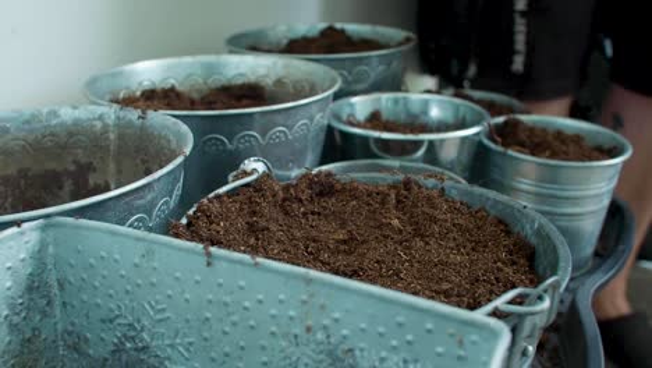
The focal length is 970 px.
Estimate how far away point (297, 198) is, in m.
0.988
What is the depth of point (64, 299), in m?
0.820
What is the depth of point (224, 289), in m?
0.764
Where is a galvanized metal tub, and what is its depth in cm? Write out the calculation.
Location: (236, 127)
Edge pixels: (85, 88), (325, 124)
Size in pixels = √((325 - 85)² + (124 - 88)²) = 243 px
Actual size ≈ 26.8 cm
Distance = focal length · actual size / size in pixels = 970 · 26.8 / 243 = 107.0 cm
